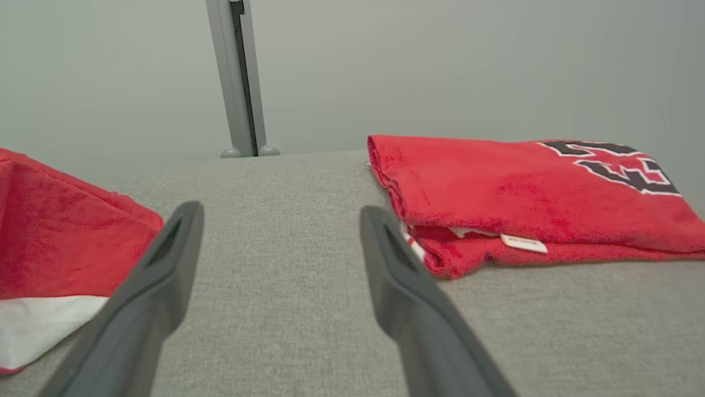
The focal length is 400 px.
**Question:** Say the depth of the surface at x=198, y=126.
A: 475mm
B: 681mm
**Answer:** B: 681mm

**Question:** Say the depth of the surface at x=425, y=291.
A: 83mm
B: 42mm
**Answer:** A: 83mm

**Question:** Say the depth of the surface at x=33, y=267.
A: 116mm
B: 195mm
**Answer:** B: 195mm

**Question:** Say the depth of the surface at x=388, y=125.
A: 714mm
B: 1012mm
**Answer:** A: 714mm

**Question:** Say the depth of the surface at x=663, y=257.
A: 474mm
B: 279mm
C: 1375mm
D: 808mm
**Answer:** B: 279mm

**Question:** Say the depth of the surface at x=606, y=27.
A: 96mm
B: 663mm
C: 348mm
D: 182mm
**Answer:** B: 663mm

